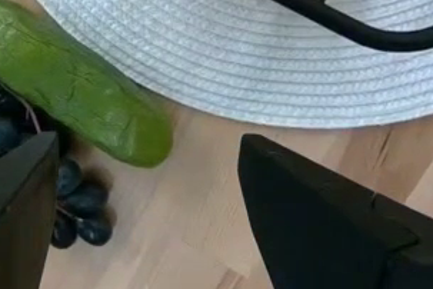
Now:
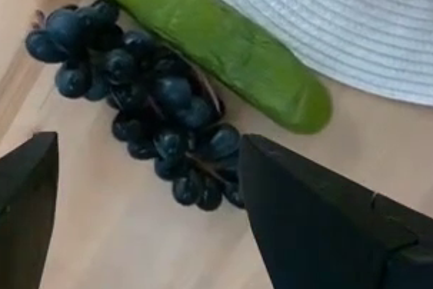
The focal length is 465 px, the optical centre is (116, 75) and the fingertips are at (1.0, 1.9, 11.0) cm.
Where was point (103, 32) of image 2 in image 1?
out of view
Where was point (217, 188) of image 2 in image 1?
[68, 225]
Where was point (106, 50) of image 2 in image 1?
out of view
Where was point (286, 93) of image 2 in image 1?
[116, 126]
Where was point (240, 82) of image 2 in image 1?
[68, 117]
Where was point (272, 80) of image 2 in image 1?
[99, 114]
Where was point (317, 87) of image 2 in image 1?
[151, 118]
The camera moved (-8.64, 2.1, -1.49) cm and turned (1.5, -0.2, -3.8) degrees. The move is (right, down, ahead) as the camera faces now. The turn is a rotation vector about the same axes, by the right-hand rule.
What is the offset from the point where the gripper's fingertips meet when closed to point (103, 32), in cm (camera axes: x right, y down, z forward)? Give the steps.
Match in image 1: out of view, so can't triangulate
Depth by eye ≈ 23.8 cm
Right of the camera = (x - centre x) * depth / focal length = (103 - 116) * 23.8 / 465 = -0.7 cm
Down from the camera = (y - centre y) * depth / focal length = (32 - 75) * 23.8 / 465 = -2.2 cm
From the fingertips = (right, down, depth) - fingertips = (-0.7, -2.2, 23.8) - (1.0, 1.9, 11.0) = (-1.7, -4.1, 12.8) cm
Between the fingers? no
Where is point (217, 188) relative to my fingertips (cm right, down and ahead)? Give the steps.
Match in image 1: (68, 225)
Lens distortion: small
With the camera's turn undone = (68, 225) rotated by (-1.5, 0.2, 3.8) degrees = (59, 235)
Shift in x = 59 - 217 = -158 px
Pixels from centre = 59 - 116 = -57 px
Depth = (focal length * move right - pixels from centre * move ahead) / shift = (465 * (-8.64) - (-57) * (-1.49)) / (-158) = (-4017.6 - 84.93) / (-158) = -4102.53 / (-158) = 26.0 cm
Right of the camera = (x - centre x) * depth / focal length = (217 - 116) * 26.0 / 465 = 5.6 cm
Down from the camera = (y - centre y) * depth / focal length = (188 - 75) * 26.0 / 465 = 6.3 cm
From the fingertips = (right, down, depth) - fingertips = (5.6, 6.3, 26.0) - (1.0, 1.9, 11.0) = (4.6, 4.4, 15.0) cm
Between the fingers? no
